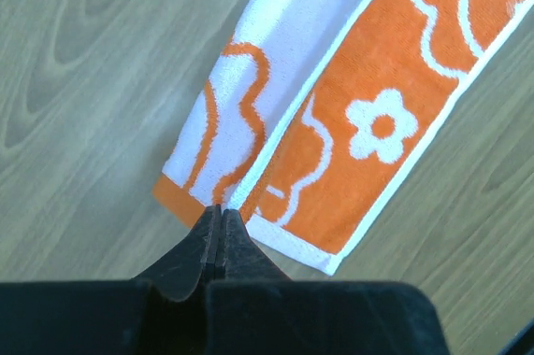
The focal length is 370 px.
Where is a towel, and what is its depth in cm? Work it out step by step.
Pixel: (358, 43)
Endpoints: (248, 3), (433, 138)
Span in pixels = √((433 - 248)² + (138 - 3)²) = 229 px
Physical span ≈ 14.9 cm
Depth = focal length × physical span / span in pixels = 370 × 14.9 / 229 = 24.1 cm
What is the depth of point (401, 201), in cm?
25.6
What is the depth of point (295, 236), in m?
0.253
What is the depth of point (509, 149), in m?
0.252
